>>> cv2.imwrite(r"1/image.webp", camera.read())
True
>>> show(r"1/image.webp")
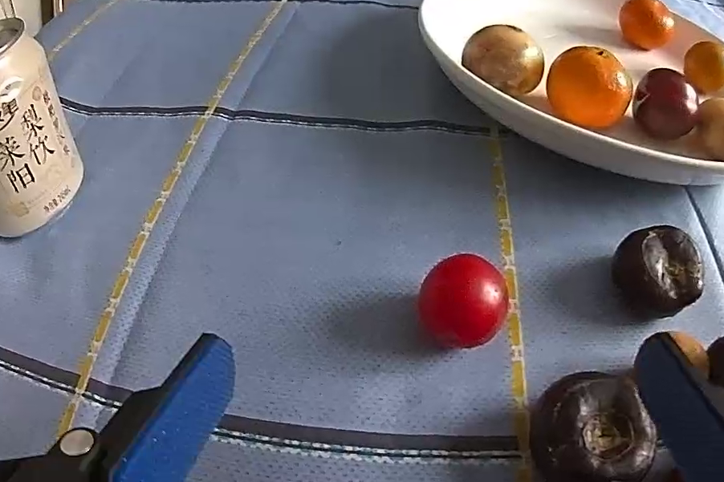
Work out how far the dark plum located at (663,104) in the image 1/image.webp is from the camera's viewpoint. about 24.7 cm
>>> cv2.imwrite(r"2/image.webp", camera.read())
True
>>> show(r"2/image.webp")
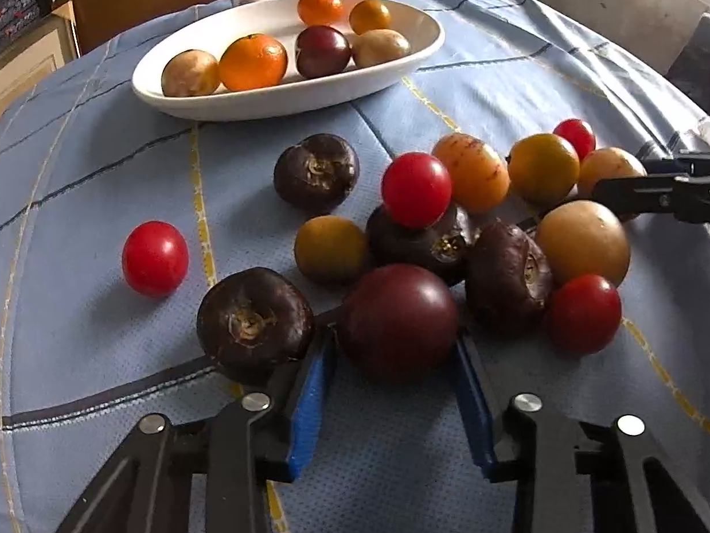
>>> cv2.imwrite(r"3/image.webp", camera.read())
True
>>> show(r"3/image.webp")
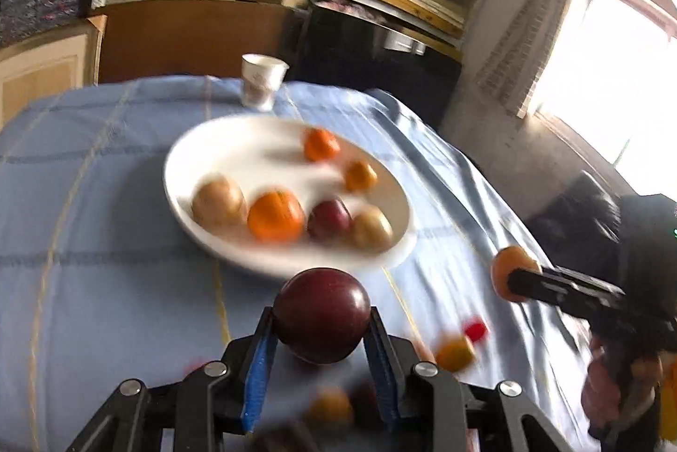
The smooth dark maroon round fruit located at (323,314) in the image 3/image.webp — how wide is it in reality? about 3.7 cm
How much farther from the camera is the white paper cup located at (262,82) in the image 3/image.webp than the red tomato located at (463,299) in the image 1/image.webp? 24.2 cm
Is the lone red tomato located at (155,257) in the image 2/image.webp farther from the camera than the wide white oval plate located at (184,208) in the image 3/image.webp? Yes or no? no
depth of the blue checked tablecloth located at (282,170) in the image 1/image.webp about 22.9 cm
